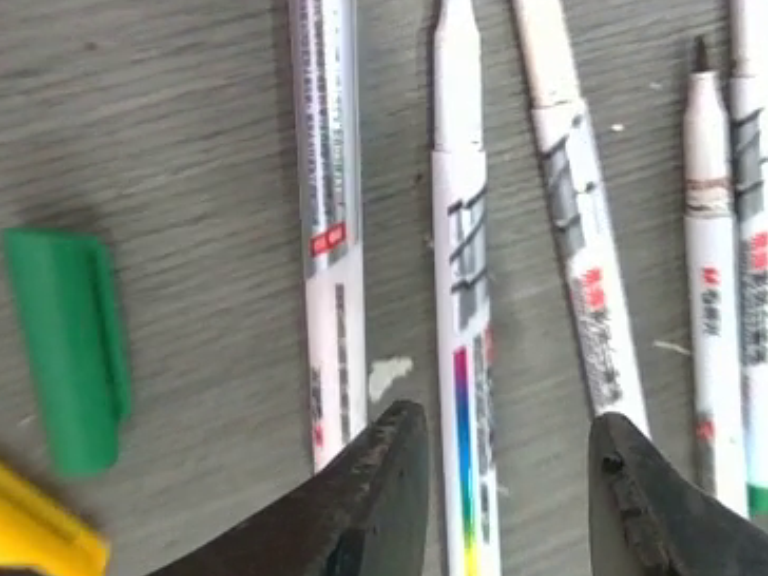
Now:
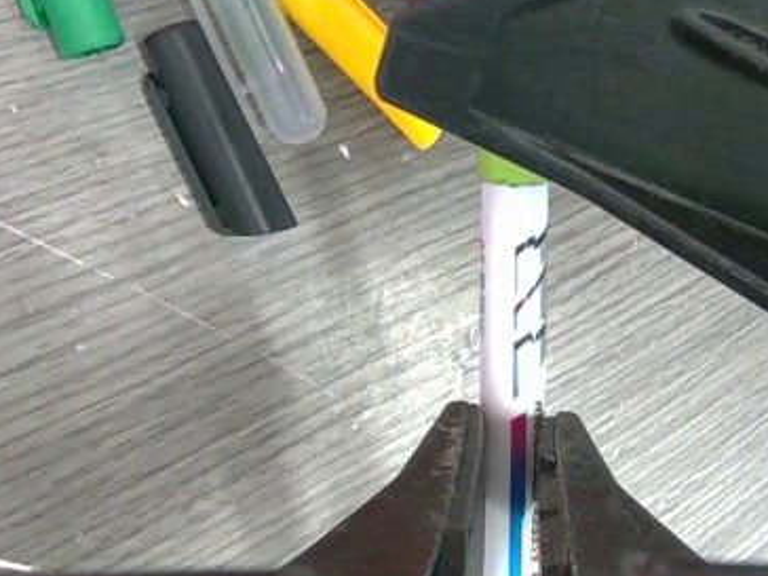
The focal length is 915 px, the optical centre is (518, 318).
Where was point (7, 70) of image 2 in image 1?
out of view
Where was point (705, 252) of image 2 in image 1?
moved
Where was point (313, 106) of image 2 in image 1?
out of view
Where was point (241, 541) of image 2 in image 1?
out of view
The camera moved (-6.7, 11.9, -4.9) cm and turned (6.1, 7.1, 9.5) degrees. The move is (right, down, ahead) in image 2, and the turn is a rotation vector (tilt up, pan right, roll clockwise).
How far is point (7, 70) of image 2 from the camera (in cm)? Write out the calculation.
Match in image 1: out of view, so can't triangulate
Depth by eye ≈ 15.6 cm
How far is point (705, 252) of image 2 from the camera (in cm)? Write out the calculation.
Match in image 1: it moved, so can't triangulate
Depth by eye ≈ 10.8 cm
